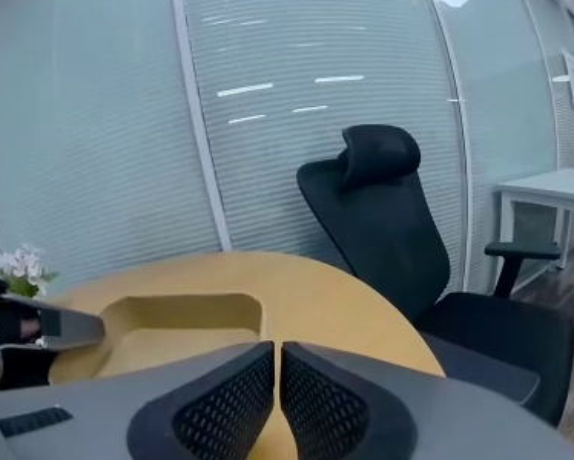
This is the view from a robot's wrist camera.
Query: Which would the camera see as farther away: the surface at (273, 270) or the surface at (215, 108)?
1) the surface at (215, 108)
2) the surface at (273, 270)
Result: 1
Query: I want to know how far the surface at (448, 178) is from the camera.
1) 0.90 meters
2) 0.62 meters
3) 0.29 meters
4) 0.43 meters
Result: 1
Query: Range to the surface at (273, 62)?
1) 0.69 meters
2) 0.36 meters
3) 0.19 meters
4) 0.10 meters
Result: 1
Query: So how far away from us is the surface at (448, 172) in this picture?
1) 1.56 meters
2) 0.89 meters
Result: 2
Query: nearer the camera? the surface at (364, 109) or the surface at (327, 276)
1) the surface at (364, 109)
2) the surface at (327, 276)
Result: 2
